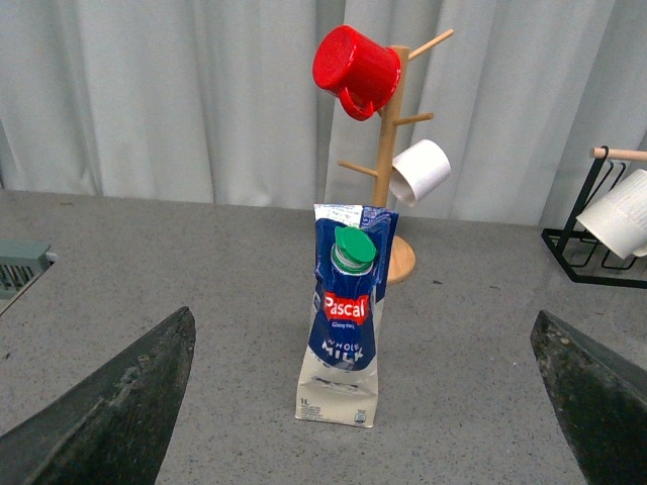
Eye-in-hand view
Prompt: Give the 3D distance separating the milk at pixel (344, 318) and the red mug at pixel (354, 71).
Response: Roughly 25.4cm in a straight line.

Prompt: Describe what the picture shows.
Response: A blue and white carton with a green cap stands on a grey surface in front of a wooden stand holding a red mug and a white mug, with a black rack to the right and a pale curtain behind.

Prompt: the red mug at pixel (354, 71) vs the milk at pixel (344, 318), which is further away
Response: The red mug, by depth.

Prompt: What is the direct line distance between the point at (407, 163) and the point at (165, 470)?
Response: They're about 42.0cm apart.

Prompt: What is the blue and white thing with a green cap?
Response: It is a carton with a screw cap, labelled Pascal.

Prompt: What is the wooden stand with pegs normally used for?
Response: Hanging mugs

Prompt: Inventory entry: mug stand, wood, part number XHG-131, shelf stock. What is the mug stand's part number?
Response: The part number is XHG-131.

